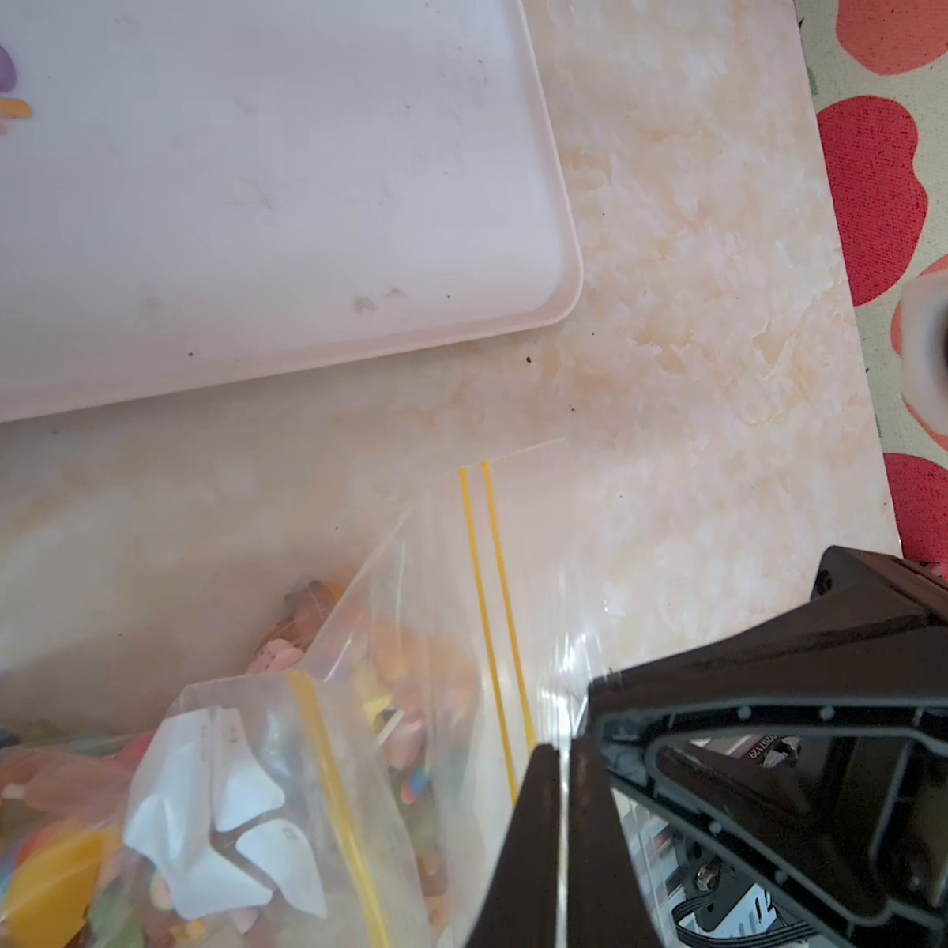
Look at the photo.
* **the white tray seen at <270, 189> left/right of gripper:** Left
* **tool tip to the white tray seen at <270, 189> along axis:** 192 mm
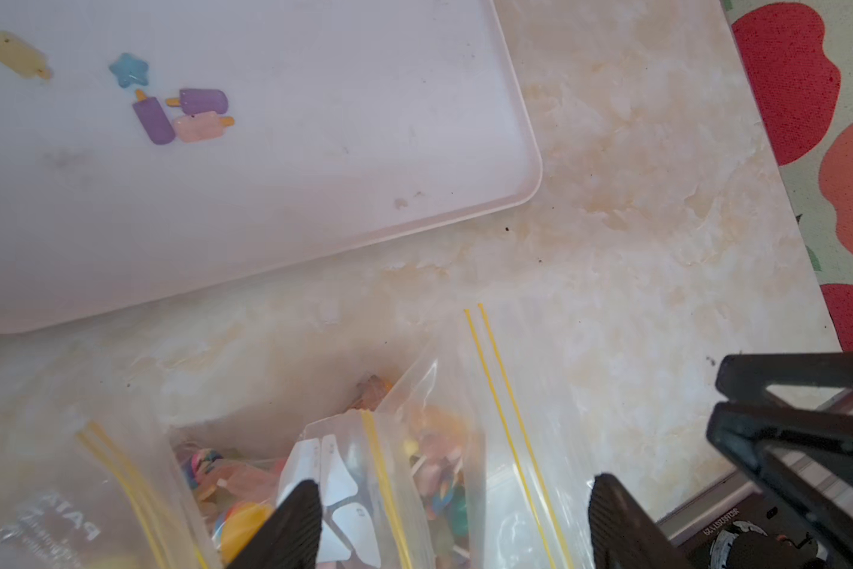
* **the ziploc bag seen at <355, 556> left/right of gripper:** Left
* **tool tip to the white tray seen at <331, 17> along axis:** 293 mm
